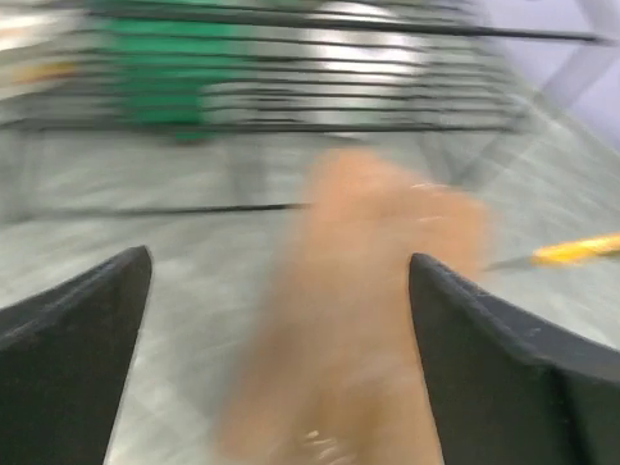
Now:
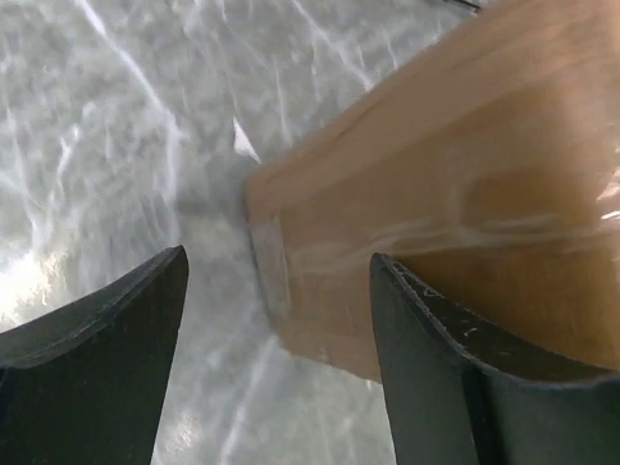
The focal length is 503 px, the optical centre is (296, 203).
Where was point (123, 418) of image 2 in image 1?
on the gripper
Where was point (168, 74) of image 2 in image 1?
hidden
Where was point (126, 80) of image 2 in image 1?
hidden
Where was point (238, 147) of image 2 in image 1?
hidden
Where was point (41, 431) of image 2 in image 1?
on the gripper
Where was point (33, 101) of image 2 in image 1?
out of view
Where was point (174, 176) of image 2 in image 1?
hidden
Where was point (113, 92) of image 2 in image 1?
hidden
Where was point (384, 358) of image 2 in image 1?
on the gripper
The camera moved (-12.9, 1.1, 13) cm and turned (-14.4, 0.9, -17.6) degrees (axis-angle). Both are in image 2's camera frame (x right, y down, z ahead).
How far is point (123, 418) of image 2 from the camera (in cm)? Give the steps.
Same point in image 1: it moves with the camera, so can't triangulate
Estimated depth ≈ 9.9 cm
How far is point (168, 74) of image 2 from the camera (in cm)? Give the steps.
Same point in image 1: hidden, so can't triangulate
Estimated depth ≈ 28.1 cm
